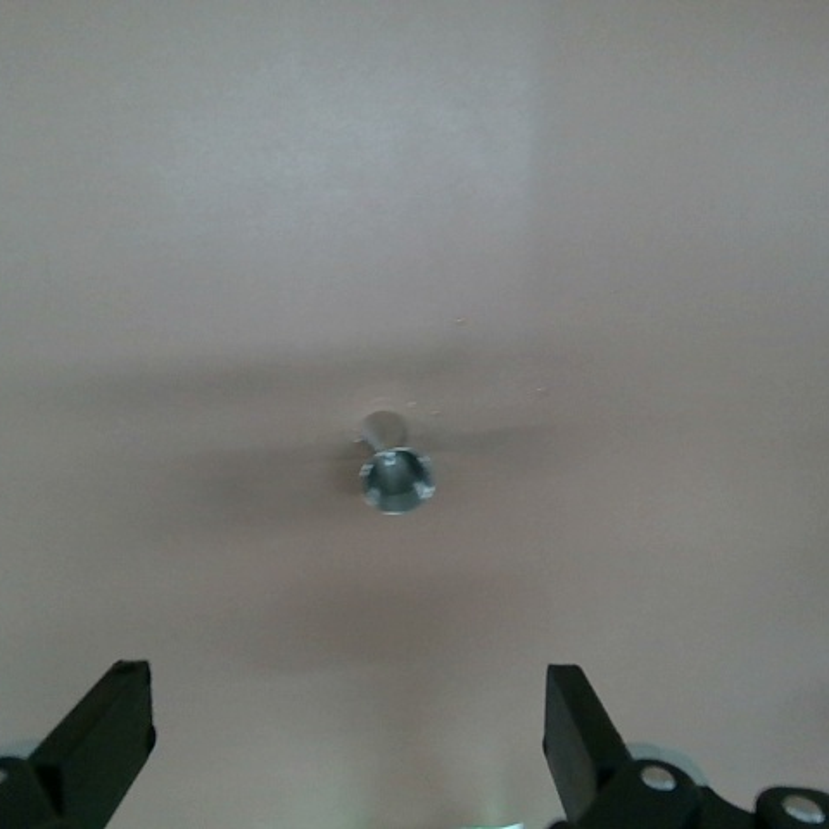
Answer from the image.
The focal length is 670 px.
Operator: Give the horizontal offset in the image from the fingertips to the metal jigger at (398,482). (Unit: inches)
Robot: right 0.5 inches
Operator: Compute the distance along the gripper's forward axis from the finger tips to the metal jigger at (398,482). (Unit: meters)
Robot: about 0.311 meters
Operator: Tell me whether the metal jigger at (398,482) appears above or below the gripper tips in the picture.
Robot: above
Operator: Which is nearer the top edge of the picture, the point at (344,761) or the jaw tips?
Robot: the jaw tips
